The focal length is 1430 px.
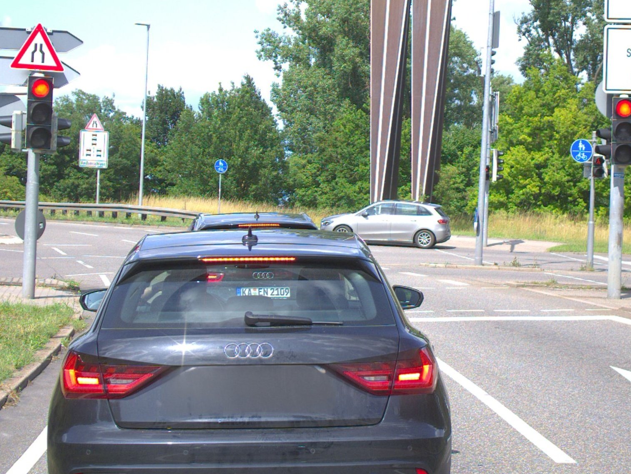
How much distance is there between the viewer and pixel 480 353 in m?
14.7

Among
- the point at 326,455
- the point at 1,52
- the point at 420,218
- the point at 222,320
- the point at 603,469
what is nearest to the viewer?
the point at 326,455

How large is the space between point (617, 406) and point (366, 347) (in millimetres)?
5907

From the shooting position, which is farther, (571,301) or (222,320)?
(571,301)

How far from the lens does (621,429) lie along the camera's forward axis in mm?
9846

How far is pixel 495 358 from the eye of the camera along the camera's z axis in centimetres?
1430

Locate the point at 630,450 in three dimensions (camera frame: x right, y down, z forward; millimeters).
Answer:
(1996, 1342, 9067)

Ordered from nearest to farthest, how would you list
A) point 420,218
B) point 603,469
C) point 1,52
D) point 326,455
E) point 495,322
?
1. point 326,455
2. point 603,469
3. point 495,322
4. point 1,52
5. point 420,218

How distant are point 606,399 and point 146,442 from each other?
659 cm

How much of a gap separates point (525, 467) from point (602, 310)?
12.4 meters

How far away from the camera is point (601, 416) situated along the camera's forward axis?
10.5 meters

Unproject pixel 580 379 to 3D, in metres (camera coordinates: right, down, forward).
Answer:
(2.37, 1.26, 12.81)

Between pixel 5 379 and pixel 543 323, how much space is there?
28.6 feet

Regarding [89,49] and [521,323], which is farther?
[89,49]

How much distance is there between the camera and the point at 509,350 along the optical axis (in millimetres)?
15079

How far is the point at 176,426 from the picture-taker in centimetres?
575

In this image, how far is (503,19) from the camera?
35.0 metres

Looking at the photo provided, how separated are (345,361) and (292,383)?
26 cm

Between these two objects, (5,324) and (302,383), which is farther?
(5,324)

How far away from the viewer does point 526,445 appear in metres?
9.23

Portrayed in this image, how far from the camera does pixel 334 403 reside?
571 centimetres

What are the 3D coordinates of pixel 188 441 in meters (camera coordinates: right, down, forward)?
(-0.51, 0.81, 5.68)

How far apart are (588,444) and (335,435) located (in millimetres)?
3963
